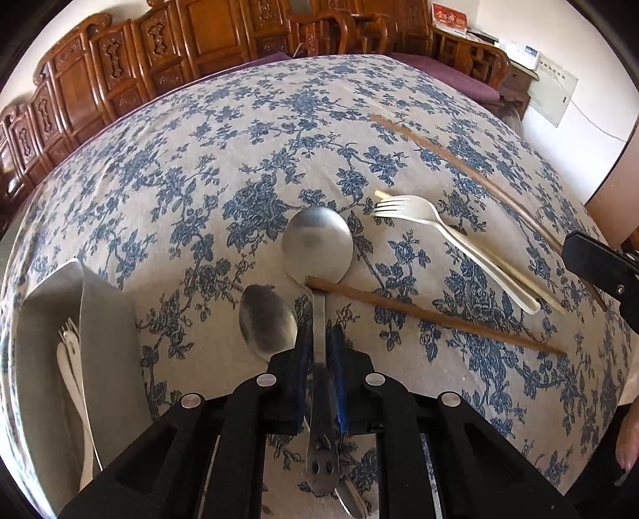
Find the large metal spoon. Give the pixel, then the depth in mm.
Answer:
[317, 244], 146 mm

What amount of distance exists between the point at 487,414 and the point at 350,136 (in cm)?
25.8

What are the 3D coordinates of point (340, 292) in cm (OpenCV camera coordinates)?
(1.2, 1.2, 14.0)

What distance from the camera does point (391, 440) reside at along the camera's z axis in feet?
0.172

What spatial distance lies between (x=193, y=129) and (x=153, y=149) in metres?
0.060

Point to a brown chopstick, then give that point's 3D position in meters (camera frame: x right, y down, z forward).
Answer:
(435, 316), at (0.069, 0.027, 0.132)

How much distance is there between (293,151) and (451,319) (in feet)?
0.625

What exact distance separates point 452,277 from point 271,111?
0.895ft

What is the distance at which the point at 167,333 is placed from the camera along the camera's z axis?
13.1cm

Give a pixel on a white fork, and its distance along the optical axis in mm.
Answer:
(451, 240), 143 mm

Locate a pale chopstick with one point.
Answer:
(531, 285)

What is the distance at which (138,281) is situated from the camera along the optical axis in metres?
0.149

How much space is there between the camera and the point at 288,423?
0.066 meters

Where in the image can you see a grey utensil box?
[103, 338]

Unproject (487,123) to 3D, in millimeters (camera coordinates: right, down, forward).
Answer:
(260, -229, 261)

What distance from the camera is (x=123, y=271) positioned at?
153mm

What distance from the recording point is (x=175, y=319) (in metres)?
0.135

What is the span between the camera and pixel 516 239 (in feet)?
0.521

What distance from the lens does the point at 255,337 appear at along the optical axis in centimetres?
12.6

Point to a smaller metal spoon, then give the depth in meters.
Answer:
(265, 319), 0.131 meters

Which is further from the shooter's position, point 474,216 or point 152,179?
point 152,179

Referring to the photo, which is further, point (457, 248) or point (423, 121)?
point (423, 121)

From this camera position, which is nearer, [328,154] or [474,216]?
[474,216]
